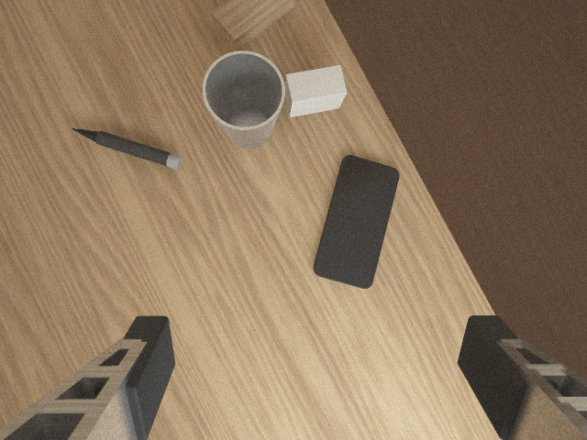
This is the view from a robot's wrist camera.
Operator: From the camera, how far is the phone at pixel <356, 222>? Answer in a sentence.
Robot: From the viewpoint of this photo, the phone at pixel <356, 222> is 17.8 in away.
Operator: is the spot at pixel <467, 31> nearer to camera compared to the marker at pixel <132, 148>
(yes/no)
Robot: No
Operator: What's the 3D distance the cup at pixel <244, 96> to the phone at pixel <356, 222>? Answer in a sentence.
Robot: The actual distance between the cup at pixel <244, 96> and the phone at pixel <356, 222> is close to 8.1 in.
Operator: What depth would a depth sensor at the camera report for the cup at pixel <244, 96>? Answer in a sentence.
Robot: The cup at pixel <244, 96> appears at a camera distance of 17.0 in.
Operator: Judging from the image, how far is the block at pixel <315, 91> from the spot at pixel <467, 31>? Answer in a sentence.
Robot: The vector from the block at pixel <315, 91> to the spot at pixel <467, 31> has a length of 53.6 in.
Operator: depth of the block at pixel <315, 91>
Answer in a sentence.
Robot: From where the picture was taken, the block at pixel <315, 91> is about 16.5 in away.
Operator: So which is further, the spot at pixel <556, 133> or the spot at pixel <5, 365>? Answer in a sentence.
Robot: In this photo, of the spot at pixel <556, 133> and the spot at pixel <5, 365>, the more distant one is the spot at pixel <556, 133>.
